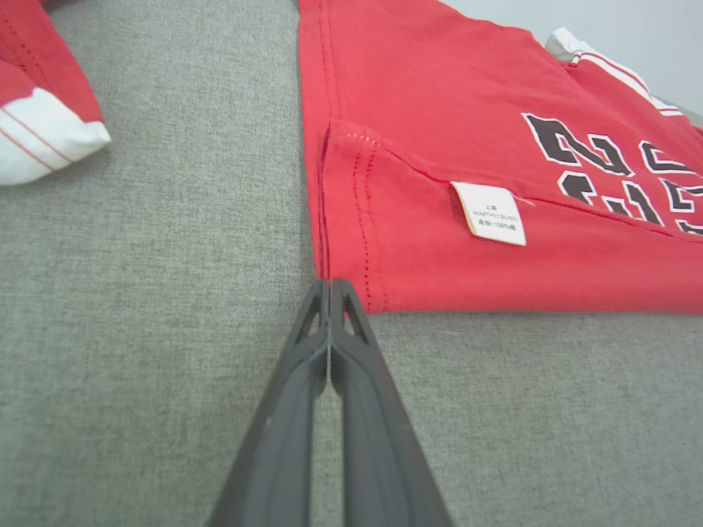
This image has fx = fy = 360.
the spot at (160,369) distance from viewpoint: 9.2 cm.
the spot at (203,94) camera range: 13.5 cm.
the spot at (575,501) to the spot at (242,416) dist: 11.5 cm.
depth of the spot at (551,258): 16.0 cm.
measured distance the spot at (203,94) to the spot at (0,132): 7.1 cm.
